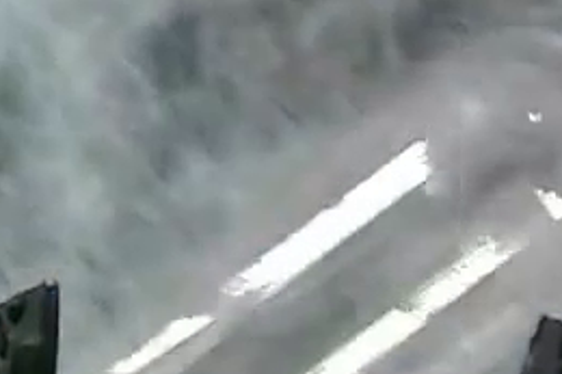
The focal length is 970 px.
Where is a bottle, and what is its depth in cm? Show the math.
Pixel: (487, 197)
Endpoints: (326, 150), (494, 364)
Apparent size = sqrt((494 - 326)^2 + (364 - 150)^2) = 272 px
True size ≈ 4.7 cm
Distance from the camera = focal length * true size / apparent size = 970 * 4.7 / 272 = 16.8 cm
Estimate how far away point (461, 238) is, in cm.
17.0
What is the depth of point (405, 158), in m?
0.17
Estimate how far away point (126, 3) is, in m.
0.19
